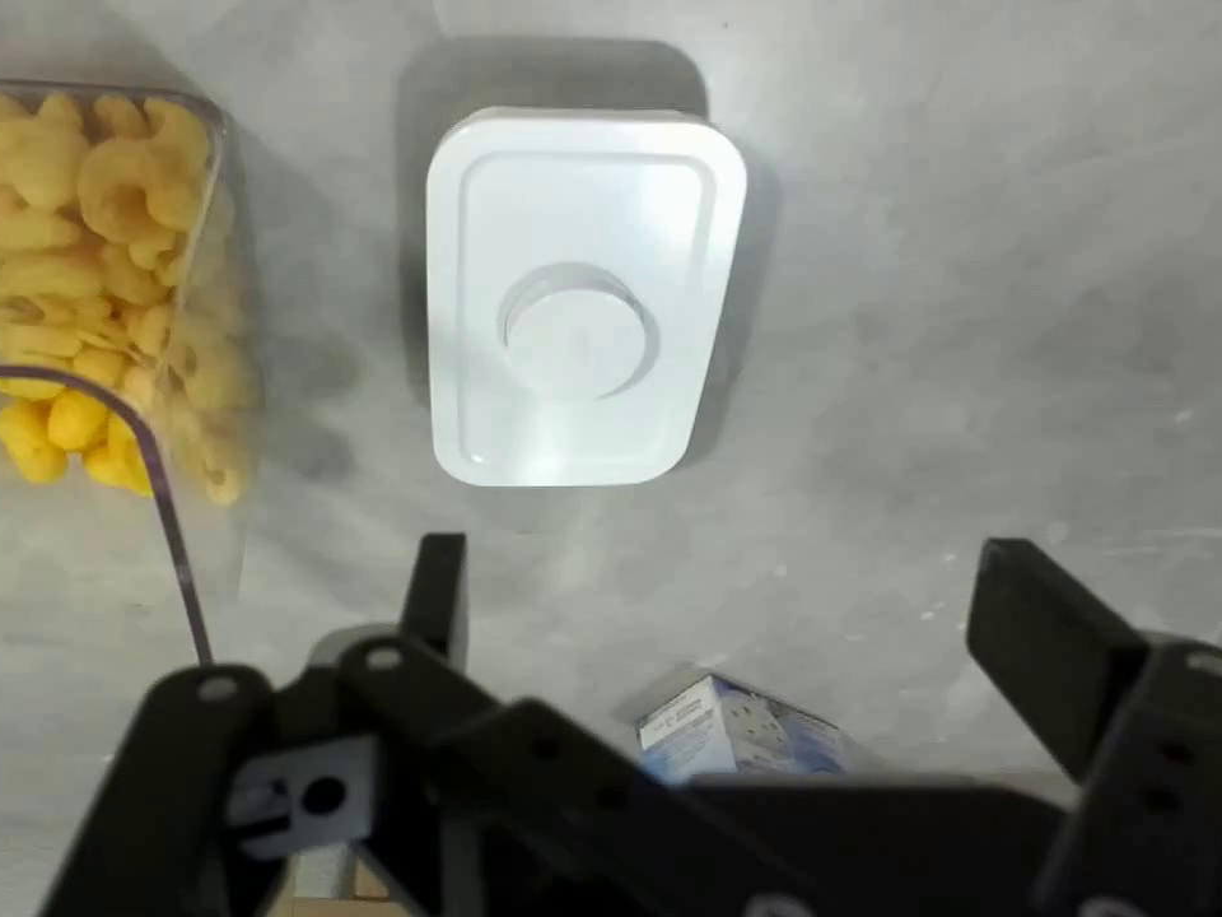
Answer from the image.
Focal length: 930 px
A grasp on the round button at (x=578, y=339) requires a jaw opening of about 2.0 inches.
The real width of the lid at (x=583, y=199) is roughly 4.1 inches.
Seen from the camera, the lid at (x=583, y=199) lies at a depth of 12.0 inches.
